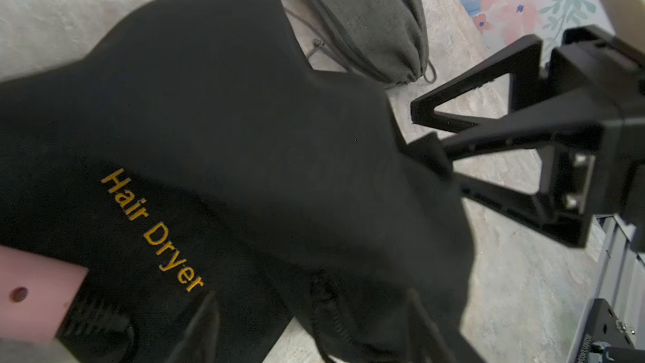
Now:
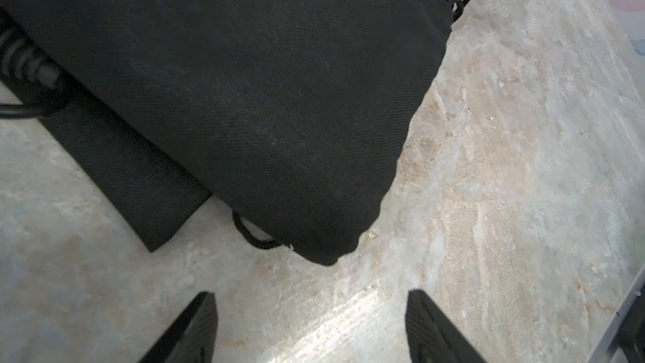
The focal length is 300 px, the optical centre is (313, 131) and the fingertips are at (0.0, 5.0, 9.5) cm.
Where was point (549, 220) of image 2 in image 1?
[497, 326]
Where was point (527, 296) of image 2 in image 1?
out of view
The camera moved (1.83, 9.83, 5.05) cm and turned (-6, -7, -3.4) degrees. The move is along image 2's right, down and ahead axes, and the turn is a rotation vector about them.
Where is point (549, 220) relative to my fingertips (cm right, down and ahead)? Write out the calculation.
In image 1: (497, 326)
Lens distortion: small, but non-square pixels can throw off triangulation
Depth by eye ≈ 25.5 cm
Right of the camera ≈ 20.2 cm
Down from the camera ≈ 7.1 cm
From the fingertips = (right, down, depth) − fingertips = (20.2, 7.1, 25.5) − (0.0, 5.0, 9.5) = (20.2, 2.1, 16.0) cm
Between the fingers? no
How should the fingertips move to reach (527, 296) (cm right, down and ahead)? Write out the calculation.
In image 1: out of view, so can't triangulate
Depth by eye ≈ 22.1 cm
Right of the camera ≈ 15.8 cm
Down from the camera ≈ 11.4 cm
From the fingertips = (right, down, depth) − fingertips = (15.8, 11.4, 22.1) − (0.0, 5.0, 9.5) = (15.8, 6.4, 12.6) cm
Between the fingers? no
